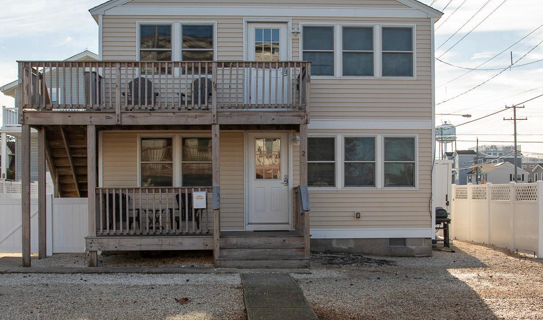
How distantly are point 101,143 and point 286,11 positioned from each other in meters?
5.00

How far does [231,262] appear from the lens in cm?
1141

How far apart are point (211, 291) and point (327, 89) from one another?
594cm

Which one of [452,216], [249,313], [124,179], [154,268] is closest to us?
[249,313]

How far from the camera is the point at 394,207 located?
13820 mm

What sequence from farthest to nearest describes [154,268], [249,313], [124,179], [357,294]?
[124,179], [154,268], [357,294], [249,313]

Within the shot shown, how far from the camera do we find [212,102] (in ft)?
38.0

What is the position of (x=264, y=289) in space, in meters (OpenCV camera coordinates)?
(-0.11, 1.96, 9.35)

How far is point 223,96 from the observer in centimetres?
1239

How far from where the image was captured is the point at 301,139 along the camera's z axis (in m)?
11.7

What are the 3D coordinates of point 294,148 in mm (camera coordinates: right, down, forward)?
(509, -255, 13344)

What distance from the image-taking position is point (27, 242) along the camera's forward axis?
11476 millimetres

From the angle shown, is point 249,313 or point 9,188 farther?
point 9,188

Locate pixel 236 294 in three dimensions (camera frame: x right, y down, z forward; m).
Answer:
(-0.52, 1.98, 9.11)

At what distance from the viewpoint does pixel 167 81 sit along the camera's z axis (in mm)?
12071

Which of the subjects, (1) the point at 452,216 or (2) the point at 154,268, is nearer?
(2) the point at 154,268

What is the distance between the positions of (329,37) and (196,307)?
748 centimetres

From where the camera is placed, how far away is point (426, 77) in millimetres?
13805

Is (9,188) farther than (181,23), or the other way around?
(9,188)

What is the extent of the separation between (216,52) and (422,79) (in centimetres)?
469

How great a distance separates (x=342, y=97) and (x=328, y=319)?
22.2 feet

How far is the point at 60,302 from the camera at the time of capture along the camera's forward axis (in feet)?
27.9

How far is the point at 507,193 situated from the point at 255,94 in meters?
7.07
